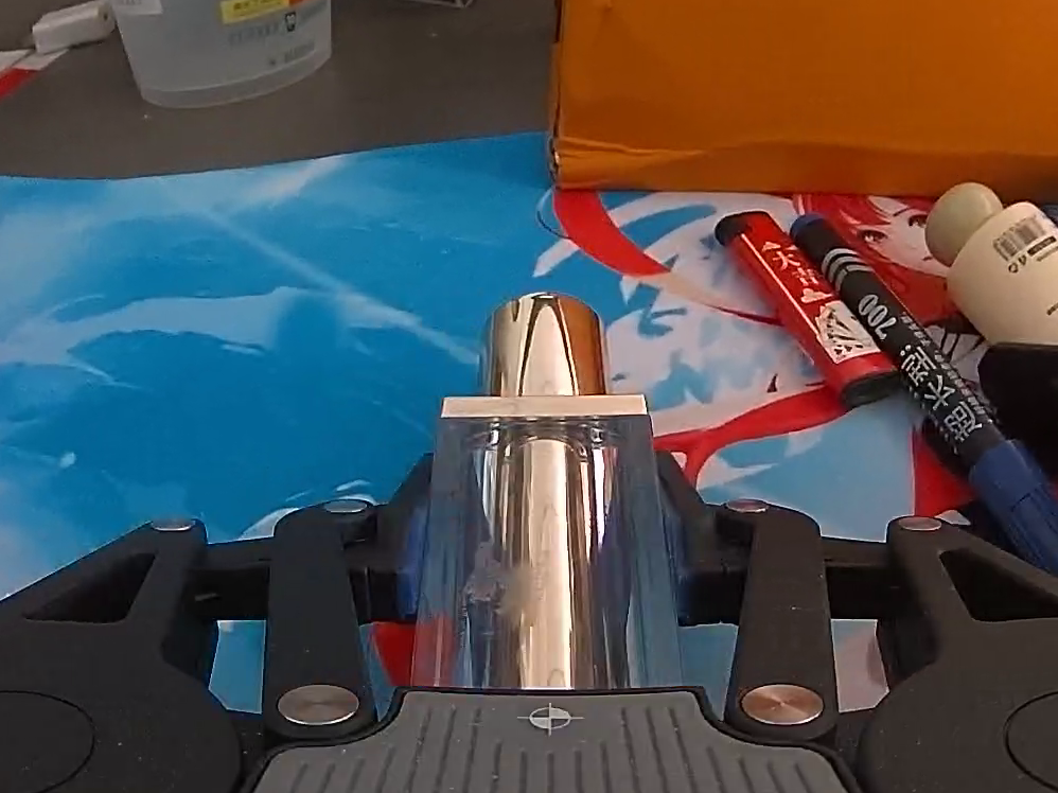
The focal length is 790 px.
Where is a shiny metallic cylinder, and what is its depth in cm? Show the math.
Position in the image: (547, 483)
Edges: (429, 493), (662, 493)
Apparent size = 662 - 429 = 233 px
Physical size ~ 3.3 cm
Distance = focal length * physical size / apparent size = 790 * 3.3 / 233 = 11.2 cm
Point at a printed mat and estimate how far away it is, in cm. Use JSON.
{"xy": [128, 312], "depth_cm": 22.4}
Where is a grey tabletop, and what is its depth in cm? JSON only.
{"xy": [446, 57], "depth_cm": 39.8}
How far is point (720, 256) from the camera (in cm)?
24.8
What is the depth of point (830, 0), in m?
0.231
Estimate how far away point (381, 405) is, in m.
0.194
